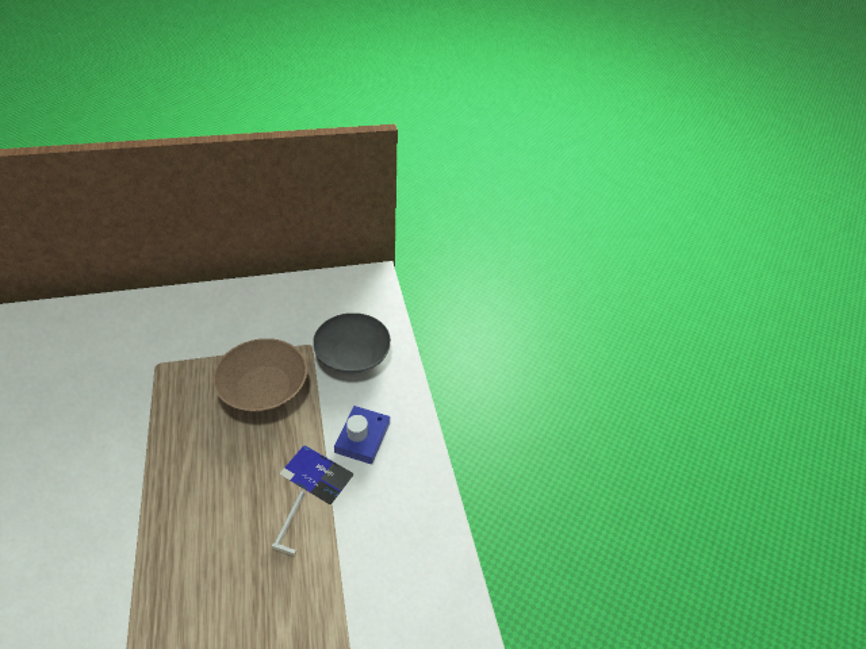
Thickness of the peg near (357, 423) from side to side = 2.8 cm
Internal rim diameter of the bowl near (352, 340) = 11.8 cm
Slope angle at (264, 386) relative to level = 0 degrees
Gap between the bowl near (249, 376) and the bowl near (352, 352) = 2.0 cm
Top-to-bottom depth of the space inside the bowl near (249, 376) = 3.2 cm
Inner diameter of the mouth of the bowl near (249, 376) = 12.8 cm
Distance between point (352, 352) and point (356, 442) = 17.9 cm
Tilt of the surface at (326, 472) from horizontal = 0 degrees
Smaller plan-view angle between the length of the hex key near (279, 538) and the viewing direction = 13 degrees
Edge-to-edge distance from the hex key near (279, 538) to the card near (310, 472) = 0.6 cm
